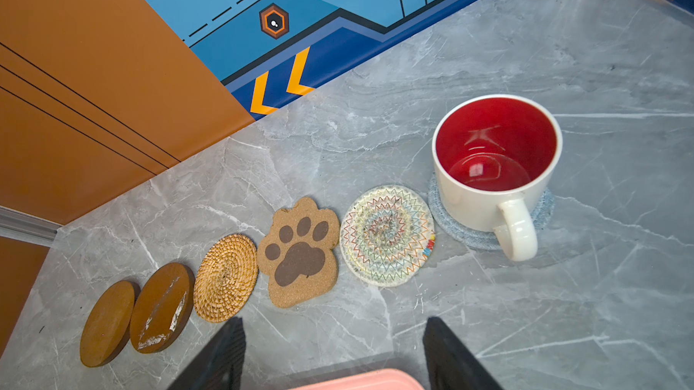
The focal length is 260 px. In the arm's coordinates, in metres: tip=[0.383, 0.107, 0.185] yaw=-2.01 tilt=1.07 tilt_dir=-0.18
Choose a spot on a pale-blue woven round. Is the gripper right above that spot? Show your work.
Pale-blue woven round: pixel (544, 215)
Where the gripper would land: (416, 342)
Gap right in the picture ≈ 0.125 m
Gap up in the picture ≈ 0.089 m
Picture right, in the arm's axes = (cos(yaw), sin(yaw)) = (cos(-2.01), sin(-2.01)) = (-0.425, -0.905)
Picture up, in the arm's axes = (-sin(yaw), cos(yaw)) = (0.905, -0.425)
Move = gap right * picture right + gap up * picture up = 0.125 * (-0.425, -0.905) + 0.089 * (0.905, -0.425) = (0.027, -0.151) m
Target = tip + move = (0.383, 0.107) + (0.027, -0.151) = (0.410, -0.044) m
Distance to move = sqrt(0.027^2 + (-0.151)^2) = 0.153 m
Lined up (within 0.02 m)? 0.153 >= 0.02, so no
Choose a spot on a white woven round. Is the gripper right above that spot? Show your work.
White woven round: pixel (387, 234)
Where the gripper would land: (416, 342)
Gap right in the picture ≈ -0.016 m
Gap up in the picture ≈ 0.094 m
Picture right, in the arm's axes = (cos(yaw), sin(yaw)) = (cos(-2.01), sin(-2.01)) = (-0.425, -0.905)
Picture up, in the arm's axes = (-sin(yaw), cos(yaw)) = (0.905, -0.425)
Move = gap right * picture right + gap up * picture up = -0.016 * (-0.425, -0.905) + 0.094 * (0.905, -0.425) = (0.092, -0.025) m
Target = tip + move = (0.383, 0.107) + (0.092, -0.025) = (0.475, 0.082) m
Distance to move = sqrt(0.092^2 + (-0.025)^2) = 0.095 m
Lined up (within 0.02 m)? 0.095 >= 0.02, so no
